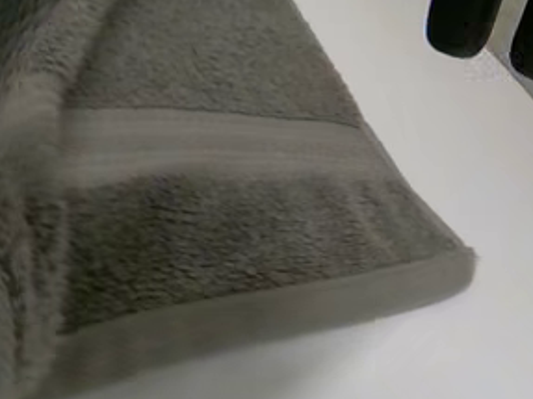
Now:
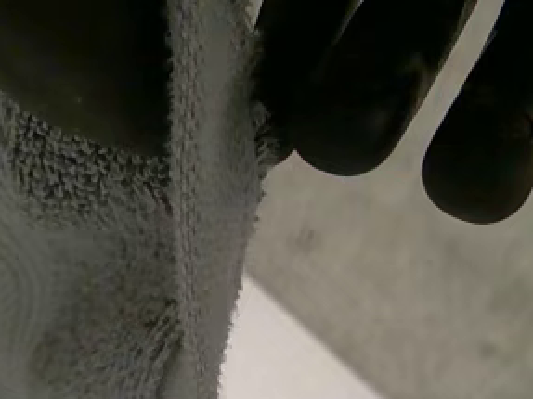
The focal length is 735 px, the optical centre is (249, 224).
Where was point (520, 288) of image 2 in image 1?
out of view
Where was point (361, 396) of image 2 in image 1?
out of view
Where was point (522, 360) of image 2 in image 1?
out of view
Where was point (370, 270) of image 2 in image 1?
out of view
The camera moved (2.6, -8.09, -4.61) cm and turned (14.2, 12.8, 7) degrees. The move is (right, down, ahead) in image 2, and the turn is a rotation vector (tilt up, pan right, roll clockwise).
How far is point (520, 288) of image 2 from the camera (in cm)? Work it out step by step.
Same point in image 1: out of view, so can't triangulate
Depth by eye ≈ 67.0 cm
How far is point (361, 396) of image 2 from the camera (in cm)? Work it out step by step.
Same point in image 1: out of view, so can't triangulate
Depth by eye ≈ 69.7 cm
